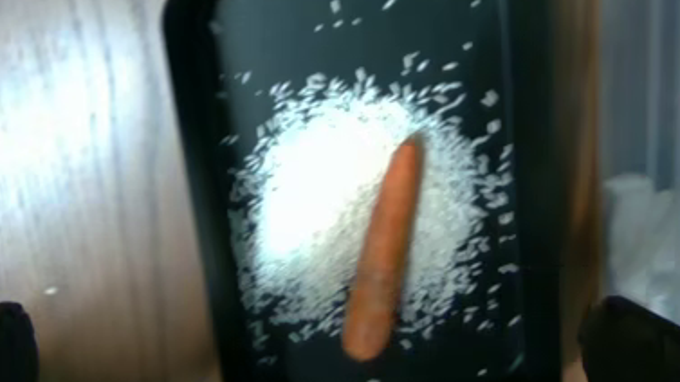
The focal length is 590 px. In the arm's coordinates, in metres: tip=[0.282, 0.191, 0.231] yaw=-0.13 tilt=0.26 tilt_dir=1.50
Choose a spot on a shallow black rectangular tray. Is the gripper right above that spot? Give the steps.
Shallow black rectangular tray: pixel (195, 161)
Going straight down, the gripper lands at: (309, 100)
Error right in the picture ≈ -0.062 m
Error up in the picture ≈ -0.033 m
Picture right, in the arm's axes = (cos(yaw), sin(yaw)) = (cos(-0.13), sin(-0.13)) = (0.992, -0.130)
Picture up, in the arm's axes = (-sin(yaw), cos(yaw)) = (0.130, 0.992)
Move = error right * picture right + error up * picture up = -0.062 * (0.992, -0.130) + (-0.033) * (0.130, 0.992) = (-0.066, -0.025) m
New position = tip + move = (0.282, 0.191) + (-0.066, -0.025) = (0.216, 0.166) m
Distance to move = sqrt((-0.066)^2 + (-0.025)^2) = 0.071 m
Lined up (within 0.02 m)? 0.071 >= 0.02, so no
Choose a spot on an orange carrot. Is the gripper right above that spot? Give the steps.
Orange carrot: pixel (381, 251)
Going straight down, the gripper lands at: (309, 100)
Error right in the picture ≈ 0.042 m
Error up in the picture ≈ -0.082 m
Picture right, in the arm's axes = (cos(yaw), sin(yaw)) = (cos(-0.13), sin(-0.13)) = (0.992, -0.130)
Picture up, in the arm's axes = (-sin(yaw), cos(yaw)) = (0.130, 0.992)
Move = error right * picture right + error up * picture up = 0.042 * (0.992, -0.130) + (-0.082) * (0.130, 0.992) = (0.031, -0.087) m
New position = tip + move = (0.282, 0.191) + (0.031, -0.087) = (0.313, 0.104) m
Distance to move = sqrt(0.031^2 + (-0.087)^2) = 0.092 m
Lined up (within 0.02 m)? 0.092 >= 0.02, so no
